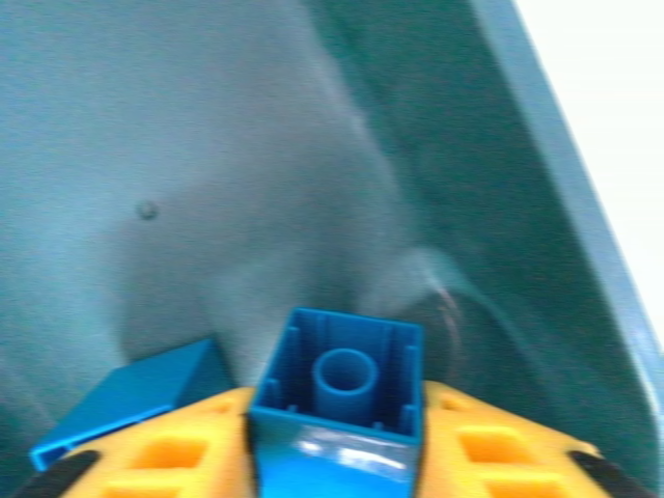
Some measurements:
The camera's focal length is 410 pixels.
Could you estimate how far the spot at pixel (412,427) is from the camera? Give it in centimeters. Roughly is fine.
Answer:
8 centimeters, roughly.
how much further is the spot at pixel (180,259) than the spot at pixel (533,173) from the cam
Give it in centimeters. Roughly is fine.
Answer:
My estimate is 6 centimeters.
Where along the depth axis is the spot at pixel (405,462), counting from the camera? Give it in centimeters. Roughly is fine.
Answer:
Looks like 7 centimeters.
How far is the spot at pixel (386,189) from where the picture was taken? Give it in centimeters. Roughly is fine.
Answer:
About 12 centimeters.
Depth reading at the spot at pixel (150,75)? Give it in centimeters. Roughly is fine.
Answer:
11 centimeters.
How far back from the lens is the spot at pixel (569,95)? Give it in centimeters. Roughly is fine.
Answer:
About 12 centimeters.
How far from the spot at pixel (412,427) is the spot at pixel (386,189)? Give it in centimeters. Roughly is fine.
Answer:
Best guess: 7 centimeters.
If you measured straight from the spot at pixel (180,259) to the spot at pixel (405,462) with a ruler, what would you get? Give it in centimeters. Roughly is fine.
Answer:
Somewhere around 8 centimeters.
